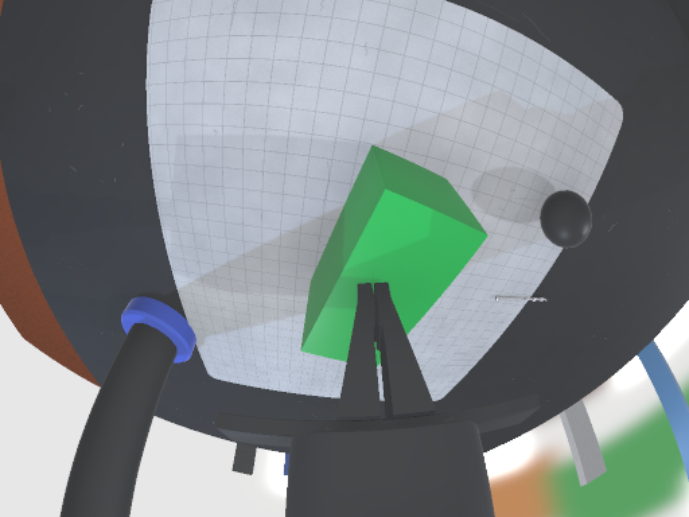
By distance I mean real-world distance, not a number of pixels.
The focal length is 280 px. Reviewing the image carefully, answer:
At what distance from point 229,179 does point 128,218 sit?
105mm

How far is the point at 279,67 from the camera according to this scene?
122 millimetres

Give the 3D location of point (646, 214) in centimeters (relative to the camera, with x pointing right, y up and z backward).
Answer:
(30.3, 4.4, -16.2)

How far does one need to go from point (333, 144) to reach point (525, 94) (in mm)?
121

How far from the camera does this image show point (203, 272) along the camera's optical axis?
0.21m

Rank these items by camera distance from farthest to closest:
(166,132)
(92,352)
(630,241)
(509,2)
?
1. (92,352)
2. (630,241)
3. (166,132)
4. (509,2)

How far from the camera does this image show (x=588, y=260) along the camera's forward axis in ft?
0.65

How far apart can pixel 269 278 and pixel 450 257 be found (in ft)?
0.46

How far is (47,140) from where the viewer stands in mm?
127

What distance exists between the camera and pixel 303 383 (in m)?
0.32

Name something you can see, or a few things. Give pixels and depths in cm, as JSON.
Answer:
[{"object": "ball", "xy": [565, 218], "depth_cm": 13.6}, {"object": "block", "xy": [389, 249], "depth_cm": 11.5}]

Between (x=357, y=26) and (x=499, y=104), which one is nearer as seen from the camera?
(x=357, y=26)

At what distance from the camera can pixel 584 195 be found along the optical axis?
15.8 centimetres

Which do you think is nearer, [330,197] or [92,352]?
[330,197]

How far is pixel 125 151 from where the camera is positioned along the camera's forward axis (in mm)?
145

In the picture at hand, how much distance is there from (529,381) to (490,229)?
0.33 meters

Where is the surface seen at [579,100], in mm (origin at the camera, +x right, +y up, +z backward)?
(152, 103, -117)

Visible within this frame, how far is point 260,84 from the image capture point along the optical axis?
12.7 cm
